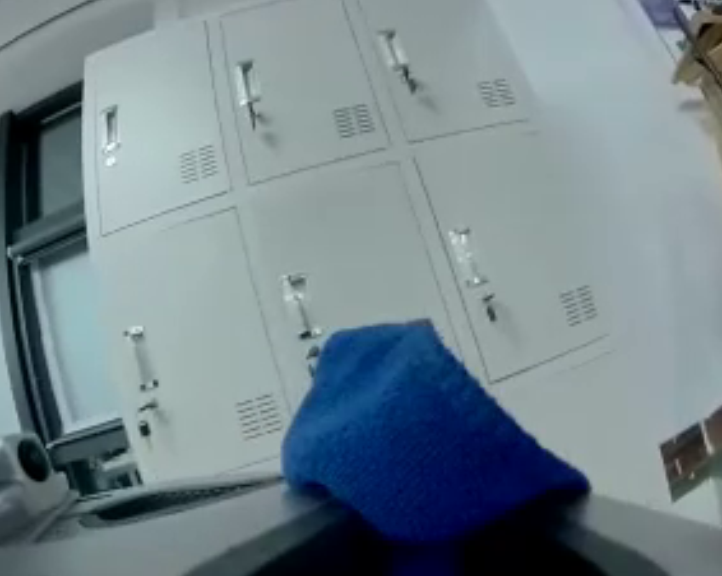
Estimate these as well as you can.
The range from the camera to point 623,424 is 23.3in.
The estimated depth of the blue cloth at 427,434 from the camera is 3.1in.
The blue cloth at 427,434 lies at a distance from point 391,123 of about 27.4in.
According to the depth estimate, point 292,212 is 26.0in from the camera.
